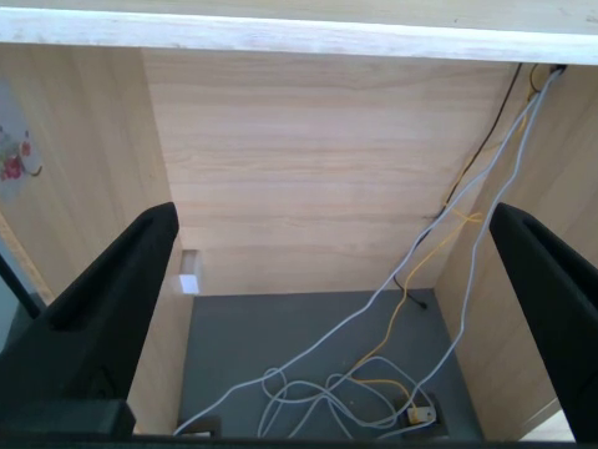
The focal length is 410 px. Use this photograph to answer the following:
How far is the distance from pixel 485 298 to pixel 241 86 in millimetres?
743

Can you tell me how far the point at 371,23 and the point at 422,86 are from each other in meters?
0.637

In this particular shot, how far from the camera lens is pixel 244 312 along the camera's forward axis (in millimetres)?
1173

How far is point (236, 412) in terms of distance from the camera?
3.303 feet

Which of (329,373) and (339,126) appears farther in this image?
(329,373)

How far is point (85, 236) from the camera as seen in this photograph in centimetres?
47.6

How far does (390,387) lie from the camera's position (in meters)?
1.068

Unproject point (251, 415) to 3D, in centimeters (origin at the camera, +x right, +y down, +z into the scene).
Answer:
(-11.5, 46.9, 100.5)

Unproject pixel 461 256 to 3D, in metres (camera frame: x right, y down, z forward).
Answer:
(0.436, 0.088, 1.099)

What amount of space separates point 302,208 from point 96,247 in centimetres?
55.4

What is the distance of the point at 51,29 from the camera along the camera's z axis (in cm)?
22.0

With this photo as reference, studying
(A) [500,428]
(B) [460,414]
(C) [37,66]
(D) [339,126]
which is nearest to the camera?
(C) [37,66]

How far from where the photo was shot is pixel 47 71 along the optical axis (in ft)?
1.334

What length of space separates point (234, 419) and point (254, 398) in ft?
0.219

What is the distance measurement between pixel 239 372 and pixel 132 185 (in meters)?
0.617

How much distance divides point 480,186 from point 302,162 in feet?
1.443

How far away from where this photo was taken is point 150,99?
77.1cm

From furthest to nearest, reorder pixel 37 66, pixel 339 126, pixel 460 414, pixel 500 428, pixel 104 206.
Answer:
pixel 460 414
pixel 500 428
pixel 339 126
pixel 104 206
pixel 37 66

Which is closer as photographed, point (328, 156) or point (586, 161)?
point (586, 161)

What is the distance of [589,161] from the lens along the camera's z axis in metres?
0.694

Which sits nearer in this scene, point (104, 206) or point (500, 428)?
point (104, 206)

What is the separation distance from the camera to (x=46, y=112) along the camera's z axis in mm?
402

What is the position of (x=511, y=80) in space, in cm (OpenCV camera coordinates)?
(41.9, -28.2, 81.4)
